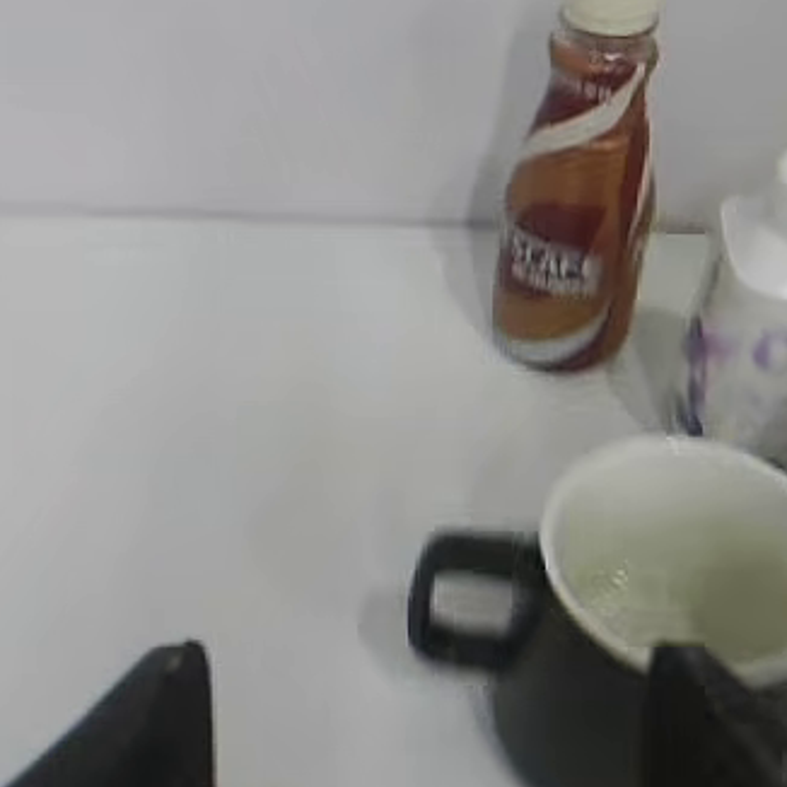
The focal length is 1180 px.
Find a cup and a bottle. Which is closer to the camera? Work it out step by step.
Cup: pixel (677, 539), depth ≈ 35.7 cm
Bottle: pixel (580, 187), depth ≈ 42.2 cm
Comparison: 35.7 < 42.2
Answer: cup
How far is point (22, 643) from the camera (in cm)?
38.1
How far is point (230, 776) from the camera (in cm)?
35.0
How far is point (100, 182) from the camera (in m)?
0.537
